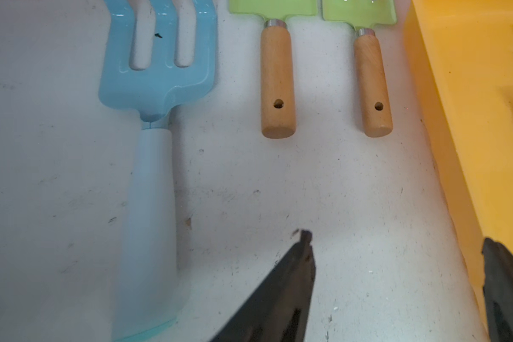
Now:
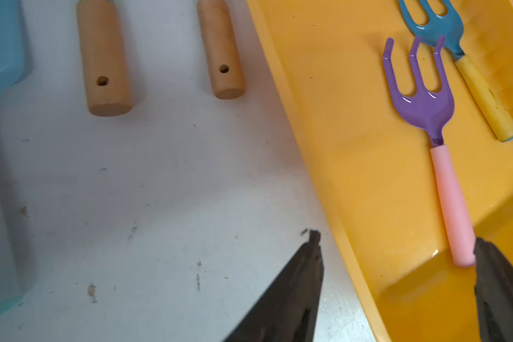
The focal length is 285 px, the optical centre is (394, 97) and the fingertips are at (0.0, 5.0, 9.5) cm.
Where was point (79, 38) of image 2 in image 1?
[261, 60]
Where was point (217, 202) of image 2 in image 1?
[352, 248]
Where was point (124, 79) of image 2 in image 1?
[293, 105]
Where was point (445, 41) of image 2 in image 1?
out of view
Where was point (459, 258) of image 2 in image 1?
out of view
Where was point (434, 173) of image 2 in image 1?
out of view
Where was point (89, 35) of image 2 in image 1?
[271, 59]
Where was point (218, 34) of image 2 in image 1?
[375, 71]
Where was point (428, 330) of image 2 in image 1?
out of view
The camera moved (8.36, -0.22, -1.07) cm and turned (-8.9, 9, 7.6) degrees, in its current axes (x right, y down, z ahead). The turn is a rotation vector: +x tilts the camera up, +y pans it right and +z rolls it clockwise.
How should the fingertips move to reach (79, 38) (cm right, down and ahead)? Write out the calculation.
Same point in image 1: (261, 60)
Lens distortion: small
Without the rotation = (261, 60) rotated by (8.9, -9, -7.6) degrees = (189, 32)
Parallax in x = 189 - 79 = 110 px
Pixels from centre = 189 - 394 = -205 px
Depth = (focal length * move right - pixels from centre * move ahead) / parallax = (285 * 8.36 - (-205) * (-1.07)) / 110 = (2382.6 - 219.35) / 110 = 2163.25 / 110 = 19.7 cm
Right of the camera: about -21.9 cm
Down from the camera: about -3.9 cm
Offset = (right, down, depth) - fingertips = (-21.9, -3.9, 19.7) - (0.0, 5.0, 9.5) = (-21.9, -8.9, 10.2) cm
Between the fingers? no
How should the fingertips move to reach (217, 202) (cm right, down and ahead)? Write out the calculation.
Same point in image 1: (352, 248)
Lens distortion: small
Without the rotation = (352, 248) rotated by (8.9, -9, -7.6) degrees = (326, 206)
Parallax in x = 326 - 217 = 109 px
Pixels from centre = 326 - 394 = -68 px
Depth = (focal length * move right - pixels from centre * move ahead) / parallax = (285 * 8.36 - (-68) * (-1.07)) / 109 = (2382.6 - 72.76) / 109 = 2309.84 / 109 = 21.2 cm
Right of the camera: about -13.2 cm
Down from the camera: about 7.3 cm
Offset = (right, down, depth) - fingertips = (-13.2, 7.3, 21.2) - (0.0, 5.0, 9.5) = (-13.2, 2.3, 11.7) cm
Between the fingers? no
